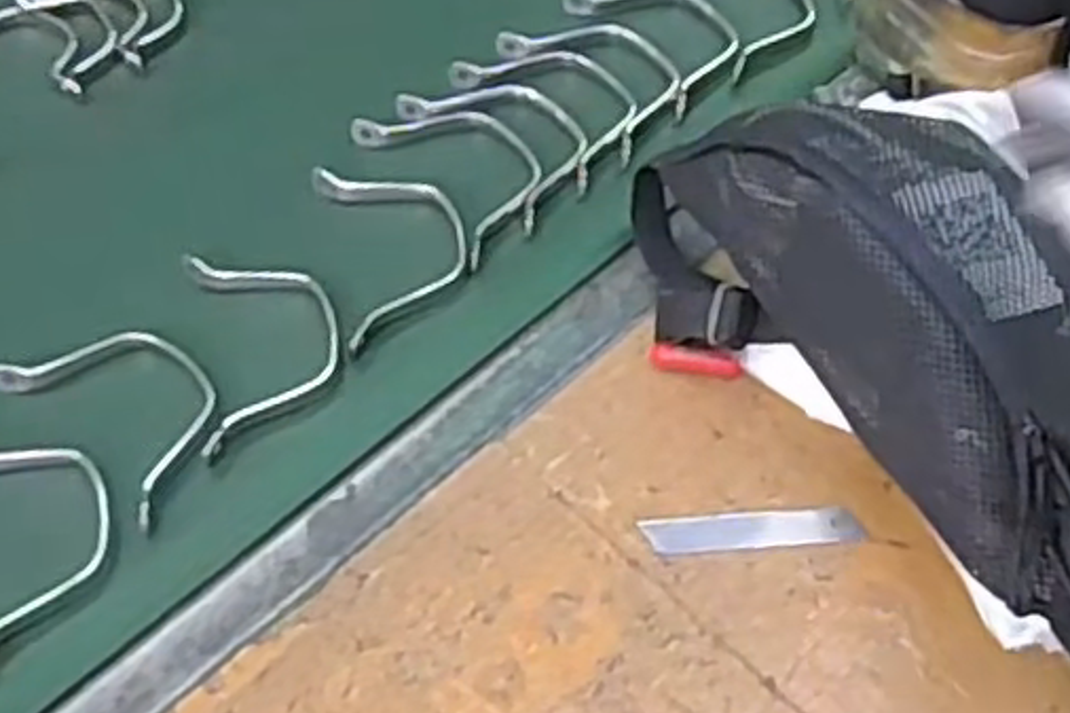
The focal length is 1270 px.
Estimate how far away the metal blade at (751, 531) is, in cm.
60.4
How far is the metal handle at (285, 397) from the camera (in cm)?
65.8
